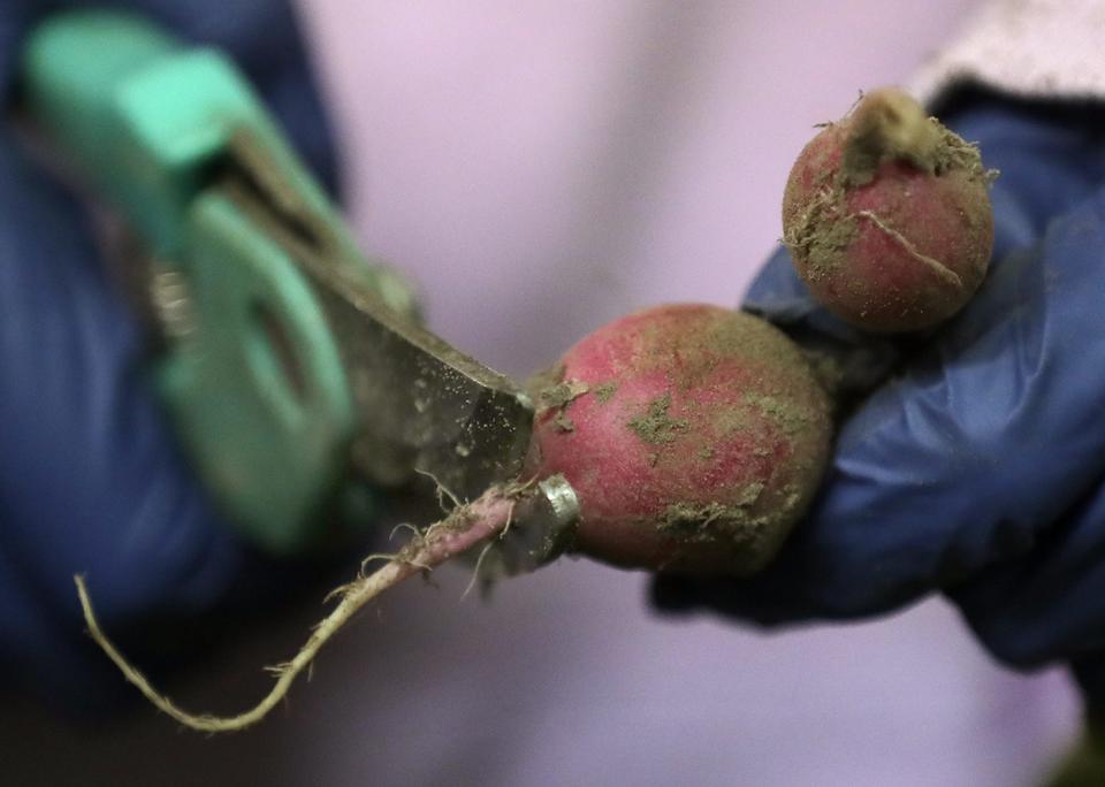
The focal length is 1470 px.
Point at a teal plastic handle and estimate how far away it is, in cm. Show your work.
Location: (216, 264)
Edges: (101, 10), (318, 535)
Apparent size = √((318 − 101)² + (535 − 10)²) = 568 px
True size ≈ 9.4 cm
Depth = focal length × true size ÷ apparent size = 1470 × 9.4 ÷ 568 = 24.3 cm
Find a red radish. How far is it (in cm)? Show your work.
Location: (634, 466)
Edges: (145, 690), (813, 380)
Apparent size = √((813 − 145)² + (690 − 380)²) = 736 px
True size ≈ 9.1 cm
Depth = focal length × true size ÷ apparent size = 1470 × 9.1 ÷ 736 = 18.2 cm
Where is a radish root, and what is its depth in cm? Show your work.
Location: (350, 594)
Edges: (143, 694), (530, 490)
Apparent size = √((530 − 143)² + (694 − 490)²) = 437 px
True size ≈ 5.3 cm
Depth = focal length × true size ÷ apparent size = 1470 × 5.3 ÷ 437 = 17.8 cm
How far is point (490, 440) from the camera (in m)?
0.18
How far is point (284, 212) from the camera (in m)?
0.23
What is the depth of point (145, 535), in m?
0.28
